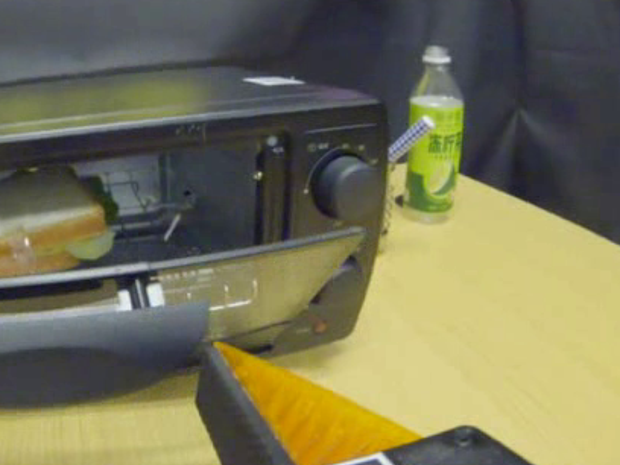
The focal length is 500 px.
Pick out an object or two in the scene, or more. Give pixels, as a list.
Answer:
- glass drop-down door (66, 294)
- pale wooden counter (537, 327)
- dark grey handle bar (43, 357)

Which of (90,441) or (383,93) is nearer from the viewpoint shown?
(90,441)

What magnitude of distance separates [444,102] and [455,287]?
201mm

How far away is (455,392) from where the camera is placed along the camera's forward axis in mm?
296

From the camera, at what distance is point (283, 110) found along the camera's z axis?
0.778ft

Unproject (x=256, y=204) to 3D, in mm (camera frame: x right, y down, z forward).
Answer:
(-28, -17, 258)

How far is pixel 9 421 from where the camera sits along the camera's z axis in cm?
22.5

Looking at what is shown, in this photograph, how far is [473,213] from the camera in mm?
581

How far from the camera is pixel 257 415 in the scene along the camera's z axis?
0.114 meters

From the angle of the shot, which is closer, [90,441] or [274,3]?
[90,441]

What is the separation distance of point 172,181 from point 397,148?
0.646 feet

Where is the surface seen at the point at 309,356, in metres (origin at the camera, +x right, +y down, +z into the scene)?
(0.005, 0.092, 0.324)

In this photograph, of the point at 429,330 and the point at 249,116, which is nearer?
the point at 249,116

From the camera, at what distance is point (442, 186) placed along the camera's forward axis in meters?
0.518

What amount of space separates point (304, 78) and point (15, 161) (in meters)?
0.608

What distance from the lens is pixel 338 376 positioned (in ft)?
1.007

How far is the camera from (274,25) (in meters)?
0.677

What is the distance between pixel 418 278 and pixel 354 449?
339 mm
